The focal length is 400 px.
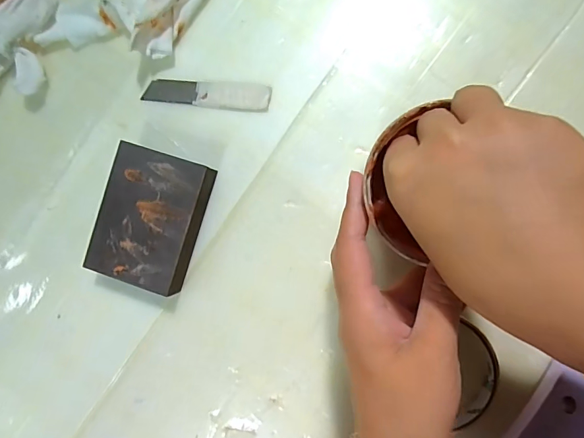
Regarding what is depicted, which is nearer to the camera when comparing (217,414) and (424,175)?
(424,175)

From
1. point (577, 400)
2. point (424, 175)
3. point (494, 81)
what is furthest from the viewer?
point (494, 81)

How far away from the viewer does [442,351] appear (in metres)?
0.180

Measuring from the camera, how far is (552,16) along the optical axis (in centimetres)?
27.8

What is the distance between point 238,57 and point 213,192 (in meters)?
0.103

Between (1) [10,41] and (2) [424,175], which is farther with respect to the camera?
(1) [10,41]

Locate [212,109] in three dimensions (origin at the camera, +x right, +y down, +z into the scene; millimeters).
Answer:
(-60, -83, 307)

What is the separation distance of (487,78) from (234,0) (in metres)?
0.194

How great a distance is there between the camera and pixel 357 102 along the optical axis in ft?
0.966

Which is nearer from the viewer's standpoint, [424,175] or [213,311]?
[424,175]

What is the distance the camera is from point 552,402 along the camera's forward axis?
0.830ft

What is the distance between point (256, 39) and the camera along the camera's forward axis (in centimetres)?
30.4

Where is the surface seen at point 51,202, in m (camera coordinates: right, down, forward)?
(-0.191, -0.013, 0.322)

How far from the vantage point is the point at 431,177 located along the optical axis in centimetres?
16.0

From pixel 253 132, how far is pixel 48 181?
0.173 metres

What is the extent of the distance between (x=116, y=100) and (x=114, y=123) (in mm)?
18

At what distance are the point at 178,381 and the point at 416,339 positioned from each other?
0.669ft

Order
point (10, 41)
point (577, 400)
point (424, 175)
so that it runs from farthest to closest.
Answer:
point (10, 41), point (577, 400), point (424, 175)

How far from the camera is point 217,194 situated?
310mm

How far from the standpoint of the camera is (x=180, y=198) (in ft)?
0.930

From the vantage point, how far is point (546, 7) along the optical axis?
0.913 feet

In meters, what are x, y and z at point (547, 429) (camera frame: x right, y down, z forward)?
(0.157, 0.129, 0.248)
